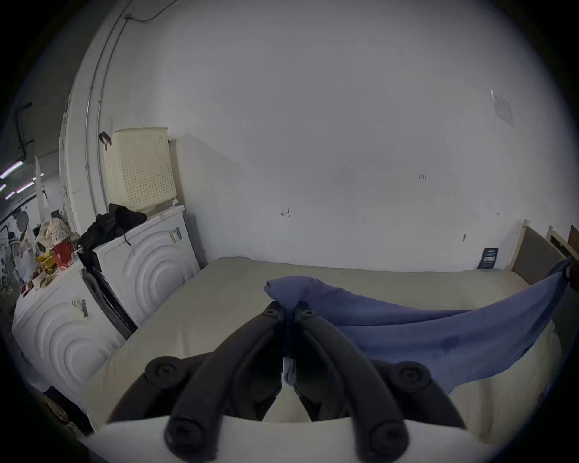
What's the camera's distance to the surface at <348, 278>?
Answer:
29.3 inches.
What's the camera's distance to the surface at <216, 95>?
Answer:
26.1 inches.
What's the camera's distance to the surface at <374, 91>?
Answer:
19.4 inches.
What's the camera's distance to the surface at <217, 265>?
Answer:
35.2 inches.
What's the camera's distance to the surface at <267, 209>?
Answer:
33.5 inches.
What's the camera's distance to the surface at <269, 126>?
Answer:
26.8 inches.
